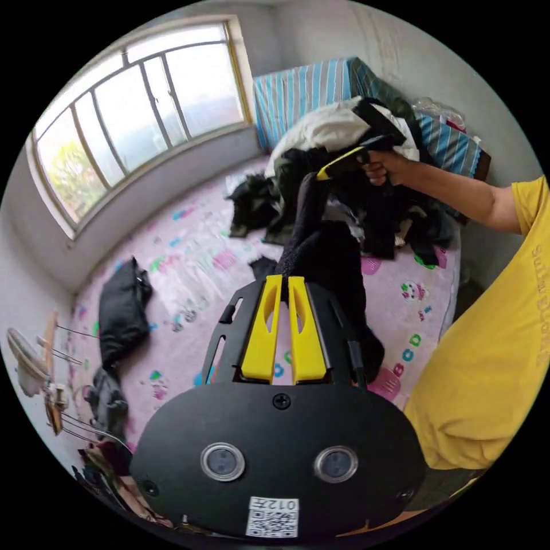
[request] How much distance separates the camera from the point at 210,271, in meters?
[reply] I'd estimate 0.728 m.
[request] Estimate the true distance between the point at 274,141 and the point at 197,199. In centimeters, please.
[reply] 106.1 cm
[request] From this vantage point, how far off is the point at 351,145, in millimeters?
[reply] About 507 mm.
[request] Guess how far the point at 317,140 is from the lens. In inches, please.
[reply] Roughly 21.5 in.
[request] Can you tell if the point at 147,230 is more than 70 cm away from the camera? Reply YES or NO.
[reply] YES.
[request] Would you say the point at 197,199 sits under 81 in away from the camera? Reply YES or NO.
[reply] YES.
